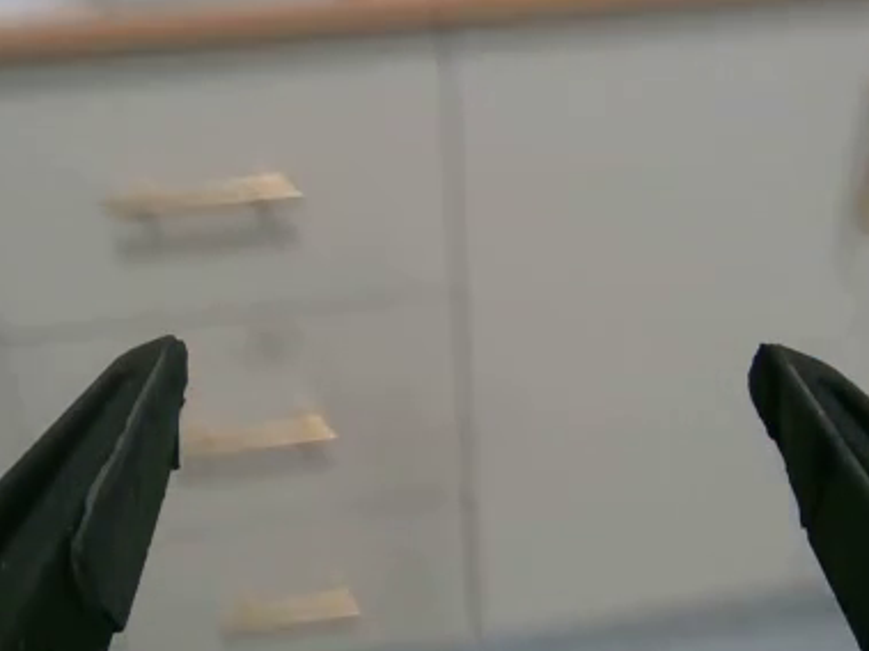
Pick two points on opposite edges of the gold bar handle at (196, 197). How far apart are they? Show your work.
Physical span ≈ 14.9 cm
Edge pixels: (107, 209), (291, 185)
Span in pixels = √((291 − 107)² + (209 − 185)²) = 186 px
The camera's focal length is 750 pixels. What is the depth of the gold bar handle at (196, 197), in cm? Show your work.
Depth = focal length × physical span / span in pixels = 750 × 14.9 / 186 = 60.1 cm
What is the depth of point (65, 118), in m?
0.56
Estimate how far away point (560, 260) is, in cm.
68.7
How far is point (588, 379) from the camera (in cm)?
75.6
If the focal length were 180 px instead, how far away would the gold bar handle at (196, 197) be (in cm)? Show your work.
Depth = focal length × physical span / span in pixels = 180 × 14.9 / 186 = 14.4 cm
